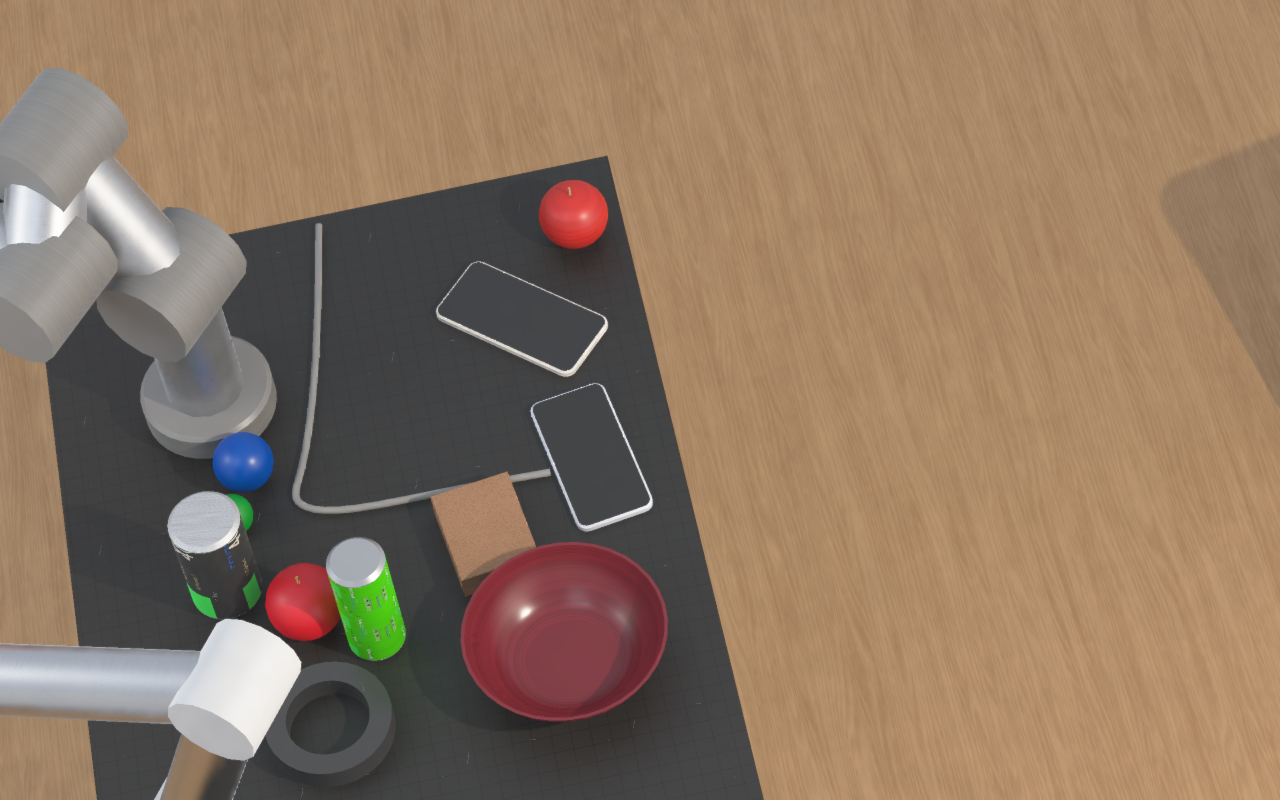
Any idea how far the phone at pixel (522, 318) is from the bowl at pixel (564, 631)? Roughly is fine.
Around 1 ft.

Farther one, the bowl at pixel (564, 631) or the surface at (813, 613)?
The surface at (813, 613).

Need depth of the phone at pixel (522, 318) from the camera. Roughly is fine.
Around 11 ft.

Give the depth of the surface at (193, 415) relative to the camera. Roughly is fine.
Around 11 ft.

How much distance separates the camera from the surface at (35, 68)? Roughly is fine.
Around 16 ft.

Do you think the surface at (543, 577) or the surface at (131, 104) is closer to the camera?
The surface at (543, 577).

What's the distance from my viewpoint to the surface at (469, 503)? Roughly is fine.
Around 11 ft.

